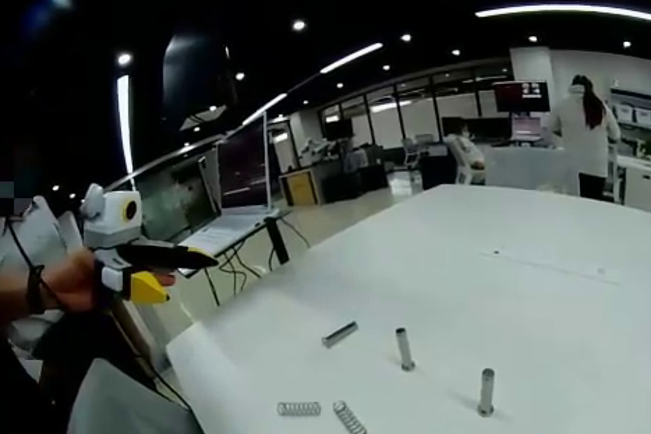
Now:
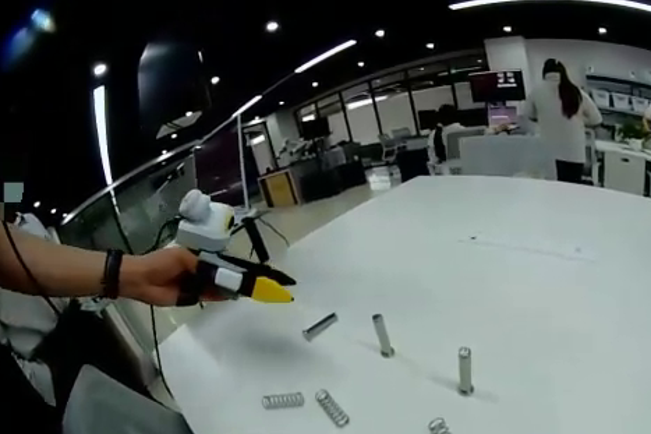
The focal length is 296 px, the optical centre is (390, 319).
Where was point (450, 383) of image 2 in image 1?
[470, 402]
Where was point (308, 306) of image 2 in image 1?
[328, 312]
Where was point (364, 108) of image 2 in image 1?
[388, 111]
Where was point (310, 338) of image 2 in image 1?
[329, 345]
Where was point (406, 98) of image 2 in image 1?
[430, 104]
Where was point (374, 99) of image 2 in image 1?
[398, 103]
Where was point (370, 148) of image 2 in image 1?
[392, 152]
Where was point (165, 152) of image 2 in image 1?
[187, 145]
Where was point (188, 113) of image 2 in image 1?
[212, 108]
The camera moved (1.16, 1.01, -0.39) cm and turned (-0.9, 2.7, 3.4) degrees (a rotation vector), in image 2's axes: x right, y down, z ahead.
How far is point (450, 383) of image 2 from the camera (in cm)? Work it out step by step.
Same point in image 1: (470, 402)
Lens distortion: small
Corrected for the turn = (470, 402) rotated by (0.9, -2.7, -3.4) degrees = (459, 392)
Parallax in x = 459 - 450 = 9 px, too small to triangulate
Depth by eye: about 30.3 cm
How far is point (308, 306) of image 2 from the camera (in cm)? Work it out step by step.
Same point in image 1: (328, 312)
Lens distortion: small
Corrected for the turn = (328, 312) rotated by (0.9, -2.7, -3.4) degrees = (313, 311)
Parallax in x = 313 - 308 = 5 px, too small to triangulate
Depth by eye: about 48.9 cm
